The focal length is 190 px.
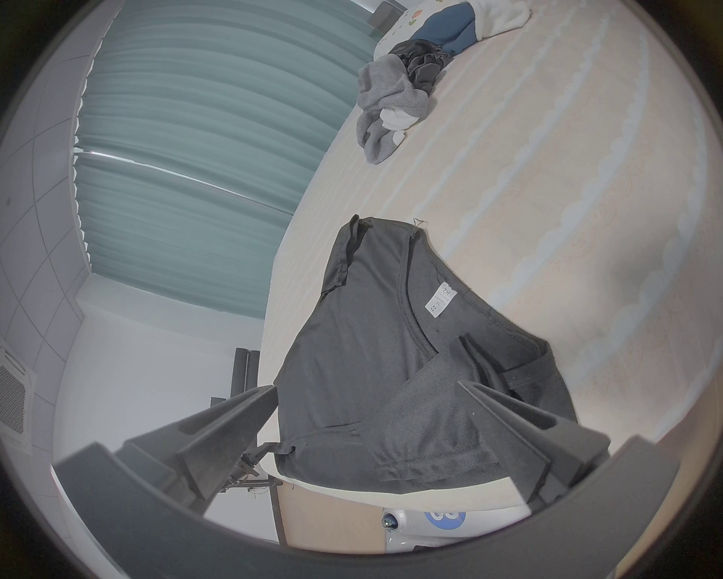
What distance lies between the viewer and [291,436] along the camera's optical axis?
380 millimetres

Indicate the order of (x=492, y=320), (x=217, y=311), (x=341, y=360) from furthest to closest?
(x=217, y=311)
(x=341, y=360)
(x=492, y=320)

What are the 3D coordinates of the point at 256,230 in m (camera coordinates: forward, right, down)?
(1.637, -0.969, -0.553)

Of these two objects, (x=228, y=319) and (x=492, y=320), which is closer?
(x=492, y=320)

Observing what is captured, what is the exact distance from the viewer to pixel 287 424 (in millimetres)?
422

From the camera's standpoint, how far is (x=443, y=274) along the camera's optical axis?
0.185 metres

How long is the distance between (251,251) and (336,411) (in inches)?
76.66

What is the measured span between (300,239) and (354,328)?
2.115 feet

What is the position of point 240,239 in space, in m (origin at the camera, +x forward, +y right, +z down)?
(1.662, -1.164, -0.486)

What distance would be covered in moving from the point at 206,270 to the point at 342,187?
2084 millimetres

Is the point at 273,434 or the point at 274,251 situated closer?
the point at 273,434

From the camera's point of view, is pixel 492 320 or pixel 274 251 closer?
pixel 492 320

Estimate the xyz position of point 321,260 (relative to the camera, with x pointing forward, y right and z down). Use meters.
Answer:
(0.493, -0.101, -0.076)

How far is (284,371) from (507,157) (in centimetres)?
64.7

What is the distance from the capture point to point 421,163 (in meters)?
0.253

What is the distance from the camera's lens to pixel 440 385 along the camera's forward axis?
144 mm

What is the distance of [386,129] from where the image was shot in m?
0.354

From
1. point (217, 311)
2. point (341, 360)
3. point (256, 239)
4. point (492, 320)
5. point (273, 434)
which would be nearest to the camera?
point (492, 320)

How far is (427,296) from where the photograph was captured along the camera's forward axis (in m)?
0.195

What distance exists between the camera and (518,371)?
0.349 feet

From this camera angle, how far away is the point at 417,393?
0.521 feet

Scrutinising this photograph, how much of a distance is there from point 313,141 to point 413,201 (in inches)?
56.21

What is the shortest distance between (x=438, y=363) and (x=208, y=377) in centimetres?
264.3
